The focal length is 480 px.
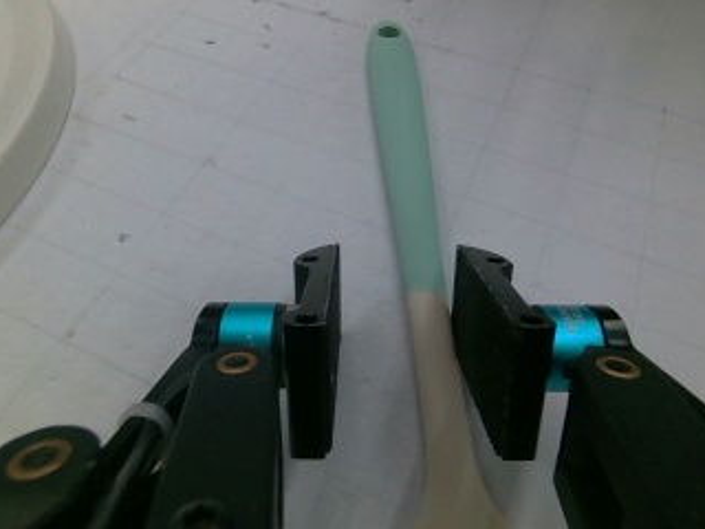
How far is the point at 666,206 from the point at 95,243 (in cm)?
14.9

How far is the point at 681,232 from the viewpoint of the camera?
12.3 cm

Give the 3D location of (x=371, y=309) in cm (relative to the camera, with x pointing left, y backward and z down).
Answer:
(-0.4, -11.0, 1.0)

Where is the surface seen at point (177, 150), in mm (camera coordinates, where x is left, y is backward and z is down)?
(50, -136, -33)

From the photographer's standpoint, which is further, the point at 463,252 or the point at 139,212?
the point at 139,212

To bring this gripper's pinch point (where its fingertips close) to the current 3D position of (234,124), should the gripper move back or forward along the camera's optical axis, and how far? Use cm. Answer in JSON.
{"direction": "forward", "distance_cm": 3.0}

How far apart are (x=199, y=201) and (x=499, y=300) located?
8.5 cm

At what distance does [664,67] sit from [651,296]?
94mm

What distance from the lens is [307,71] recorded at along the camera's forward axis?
0.16m

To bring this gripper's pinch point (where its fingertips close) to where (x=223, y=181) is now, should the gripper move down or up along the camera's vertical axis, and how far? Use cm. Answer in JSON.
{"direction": "up", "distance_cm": 2.9}

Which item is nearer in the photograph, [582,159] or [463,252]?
[463,252]

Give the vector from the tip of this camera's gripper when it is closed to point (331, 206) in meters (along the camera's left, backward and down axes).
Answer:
(0.016, -0.013, -0.022)

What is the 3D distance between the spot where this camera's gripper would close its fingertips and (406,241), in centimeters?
1.3

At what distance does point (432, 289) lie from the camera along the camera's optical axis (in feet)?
0.36

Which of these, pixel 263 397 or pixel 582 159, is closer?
pixel 263 397

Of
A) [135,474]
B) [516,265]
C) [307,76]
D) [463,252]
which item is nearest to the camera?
[135,474]

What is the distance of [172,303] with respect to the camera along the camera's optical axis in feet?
0.36

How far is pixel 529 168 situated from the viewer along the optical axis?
134 mm

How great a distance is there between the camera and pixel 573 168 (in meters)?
0.13

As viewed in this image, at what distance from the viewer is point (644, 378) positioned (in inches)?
2.48

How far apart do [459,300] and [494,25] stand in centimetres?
12.8

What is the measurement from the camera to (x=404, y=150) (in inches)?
5.15

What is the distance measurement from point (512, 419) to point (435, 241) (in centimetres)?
5.4

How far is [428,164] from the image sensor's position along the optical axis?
13.0cm

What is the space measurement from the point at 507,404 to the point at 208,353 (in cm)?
4.7

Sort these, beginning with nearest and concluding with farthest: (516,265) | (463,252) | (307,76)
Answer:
(463,252), (516,265), (307,76)

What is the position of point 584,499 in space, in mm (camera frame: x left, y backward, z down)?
(-31, -64, 32)
